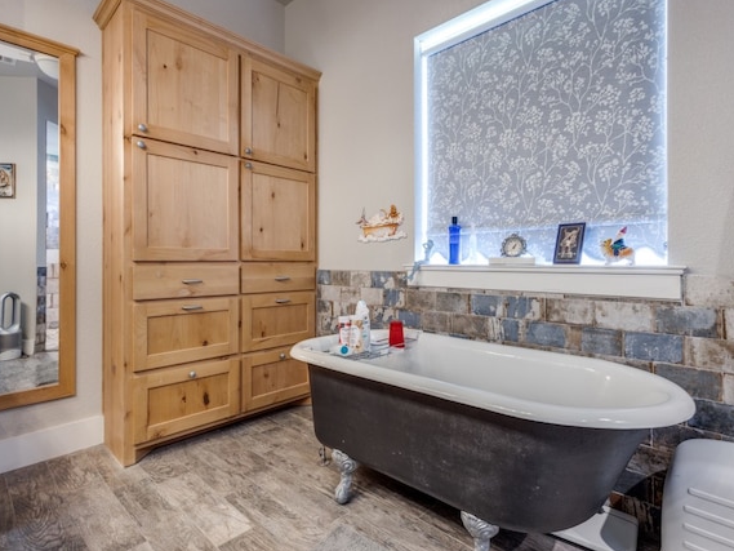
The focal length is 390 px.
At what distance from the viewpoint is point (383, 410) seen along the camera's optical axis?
1.44 m

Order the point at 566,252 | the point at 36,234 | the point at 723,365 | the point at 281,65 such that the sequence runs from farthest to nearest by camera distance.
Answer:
the point at 281,65 > the point at 36,234 > the point at 566,252 > the point at 723,365

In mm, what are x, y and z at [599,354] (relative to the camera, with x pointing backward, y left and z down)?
(-1565, -952, 322)

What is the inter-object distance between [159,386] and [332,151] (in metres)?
1.80

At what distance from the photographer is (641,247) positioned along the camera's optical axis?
1560mm

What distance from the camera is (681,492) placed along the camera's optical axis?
108cm

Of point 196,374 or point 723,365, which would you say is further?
point 196,374

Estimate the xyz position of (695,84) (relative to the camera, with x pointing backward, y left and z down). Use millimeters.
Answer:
(-1379, -1191, -690)

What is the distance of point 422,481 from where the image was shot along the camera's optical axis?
136cm

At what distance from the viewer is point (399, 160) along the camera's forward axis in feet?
7.67

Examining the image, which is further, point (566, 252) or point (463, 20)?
point (463, 20)

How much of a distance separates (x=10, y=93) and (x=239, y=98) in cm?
106

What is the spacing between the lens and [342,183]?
2662 mm

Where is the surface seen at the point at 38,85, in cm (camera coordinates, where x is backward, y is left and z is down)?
(-203, 166, -96)

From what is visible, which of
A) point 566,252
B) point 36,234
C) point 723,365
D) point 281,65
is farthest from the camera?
point 281,65

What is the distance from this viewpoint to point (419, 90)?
2286 millimetres

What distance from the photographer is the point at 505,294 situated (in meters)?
1.86

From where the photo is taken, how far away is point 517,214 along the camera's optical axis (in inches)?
76.0

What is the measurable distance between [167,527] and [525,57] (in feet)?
8.39

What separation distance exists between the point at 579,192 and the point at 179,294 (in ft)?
6.68

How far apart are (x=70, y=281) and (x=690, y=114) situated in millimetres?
2914

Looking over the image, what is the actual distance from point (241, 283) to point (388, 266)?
891mm

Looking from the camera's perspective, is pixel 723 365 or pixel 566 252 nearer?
pixel 723 365
